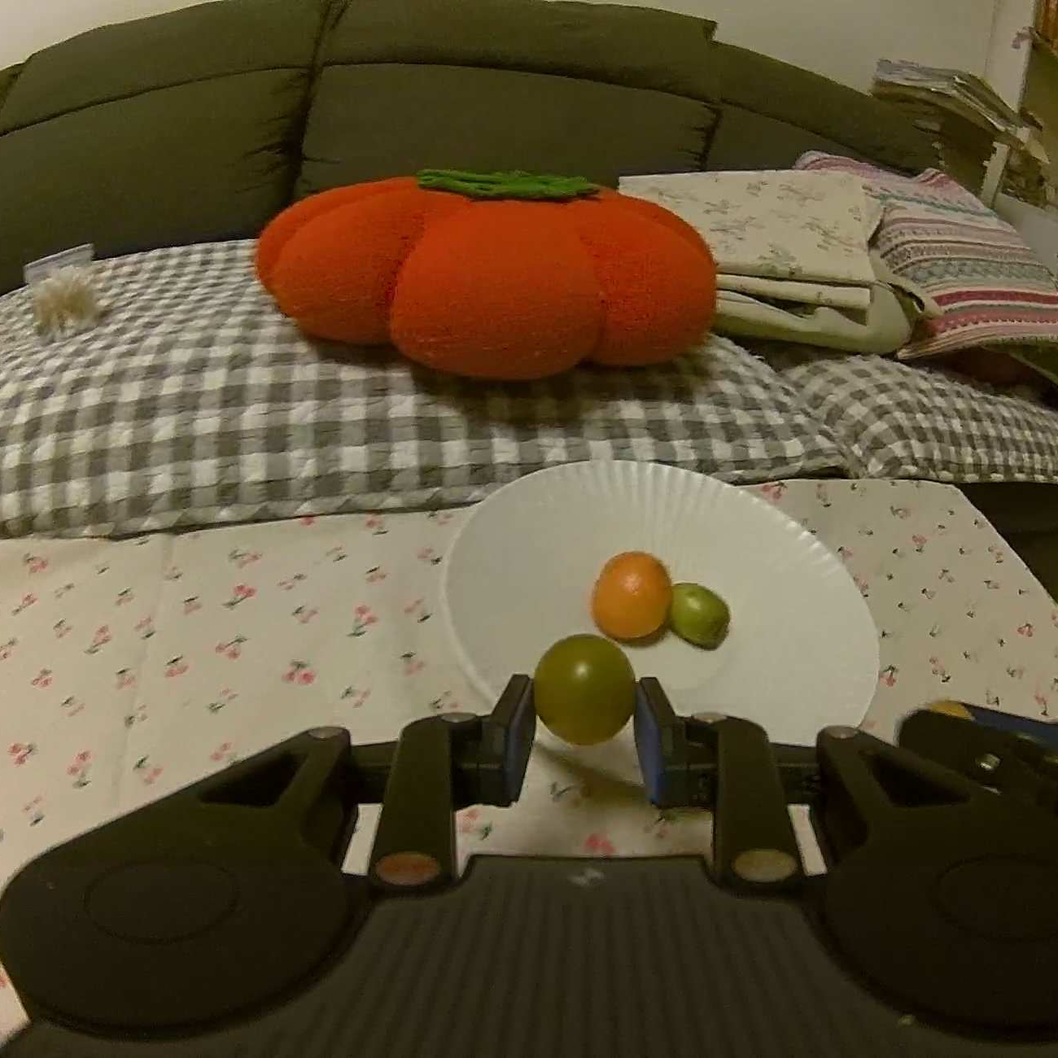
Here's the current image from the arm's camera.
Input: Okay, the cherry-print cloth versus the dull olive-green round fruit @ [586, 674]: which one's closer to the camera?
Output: The dull olive-green round fruit
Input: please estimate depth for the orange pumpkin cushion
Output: 318 millimeters
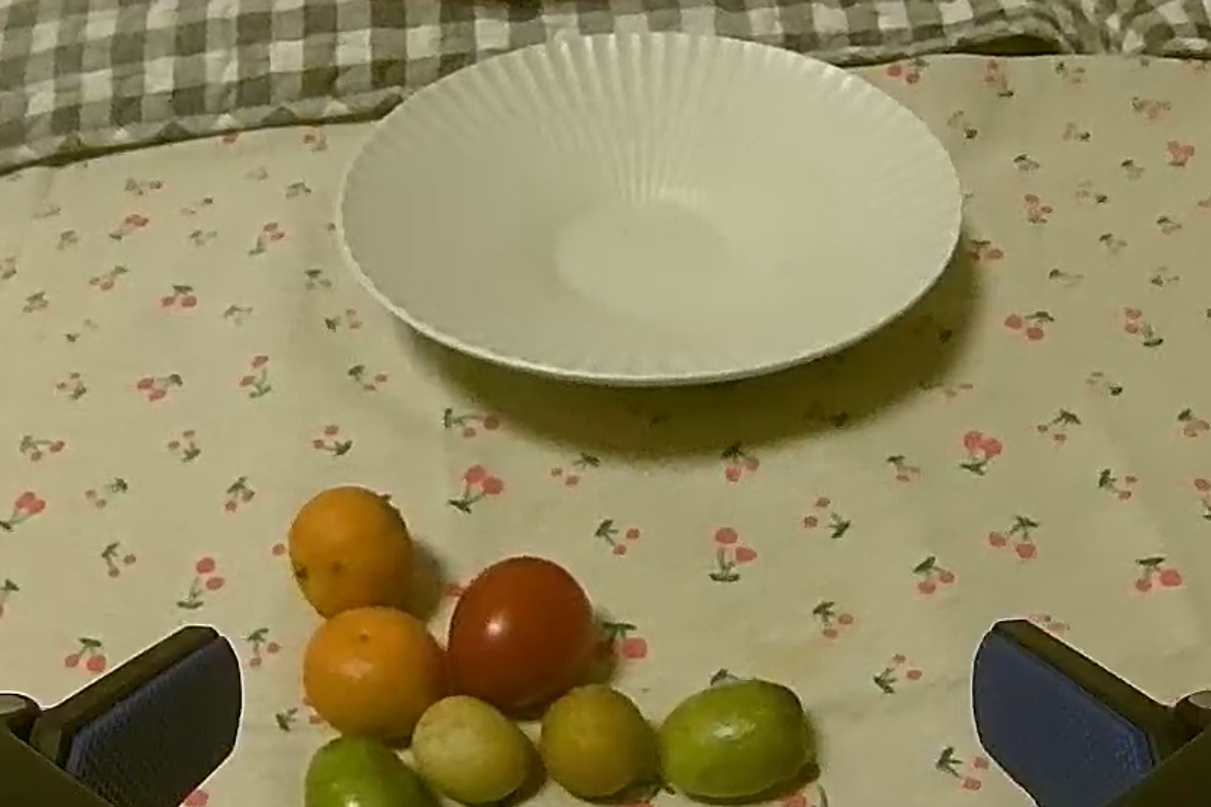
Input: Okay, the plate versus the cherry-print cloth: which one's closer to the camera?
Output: The cherry-print cloth
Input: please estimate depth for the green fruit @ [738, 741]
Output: 241 millimeters
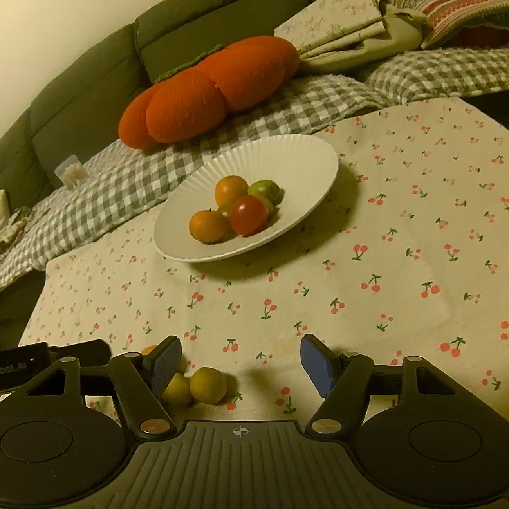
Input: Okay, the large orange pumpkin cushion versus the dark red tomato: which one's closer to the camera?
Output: The dark red tomato
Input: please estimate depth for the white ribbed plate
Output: 303 millimeters
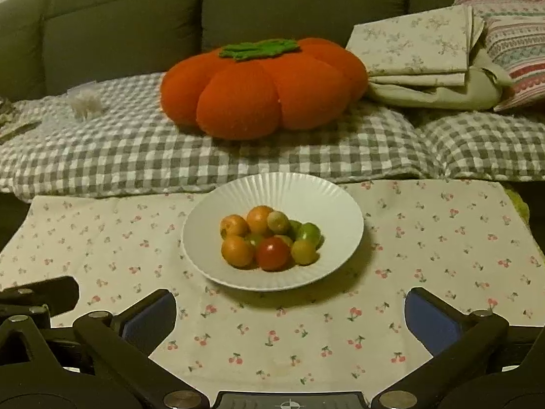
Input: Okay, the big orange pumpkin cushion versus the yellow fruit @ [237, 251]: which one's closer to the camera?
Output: The yellow fruit
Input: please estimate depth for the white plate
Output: 481 millimeters
